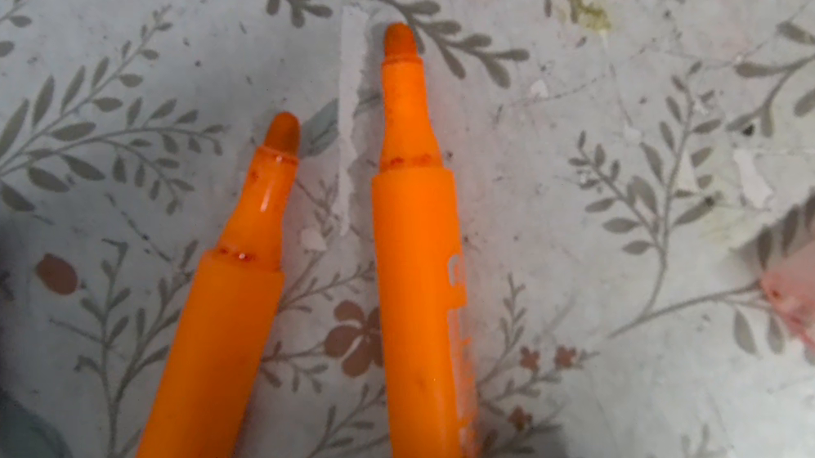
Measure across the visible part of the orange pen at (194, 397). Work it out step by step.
True size ≈ 1.5 cm
Edge pixels: (159, 386), (244, 413)
Apparent size = √((244 − 159)² + (413 − 386)²) = 89 px
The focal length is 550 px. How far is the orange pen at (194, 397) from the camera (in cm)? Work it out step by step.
Depth = focal length × true size / apparent size = 550 × 1.5 / 89 = 9.3 cm
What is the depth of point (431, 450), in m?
0.087
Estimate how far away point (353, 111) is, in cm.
10.7
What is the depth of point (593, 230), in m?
0.102
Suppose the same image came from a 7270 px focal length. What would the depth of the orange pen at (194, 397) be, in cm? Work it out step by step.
Depth = focal length × true size / apparent size = 7270 × 1.5 / 89 = 122.5 cm
